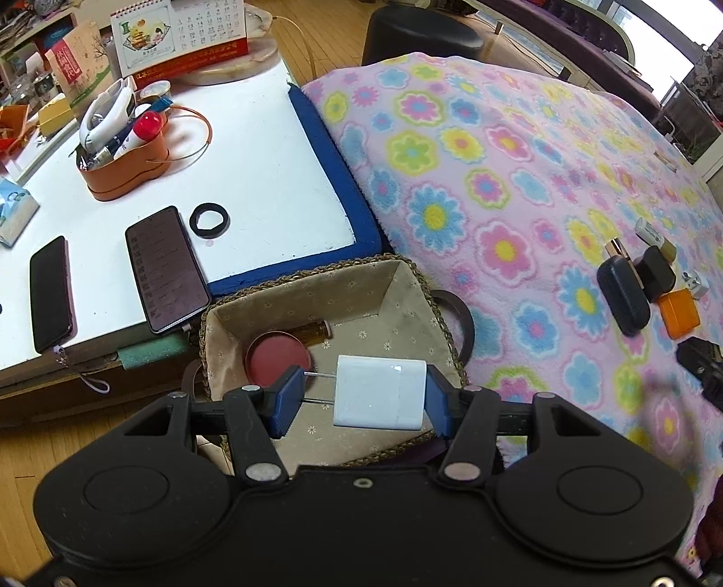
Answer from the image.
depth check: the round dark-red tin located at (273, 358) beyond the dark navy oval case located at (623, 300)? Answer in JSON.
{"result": true}
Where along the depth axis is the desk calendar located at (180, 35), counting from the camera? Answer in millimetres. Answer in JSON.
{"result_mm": 394}
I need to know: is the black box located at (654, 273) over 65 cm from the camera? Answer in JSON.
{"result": false}
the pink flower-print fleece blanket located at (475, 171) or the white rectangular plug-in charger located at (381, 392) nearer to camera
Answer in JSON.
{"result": "white rectangular plug-in charger"}
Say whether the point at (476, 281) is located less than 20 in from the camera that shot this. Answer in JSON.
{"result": true}
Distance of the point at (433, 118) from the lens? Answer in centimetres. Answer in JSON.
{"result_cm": 39.4}
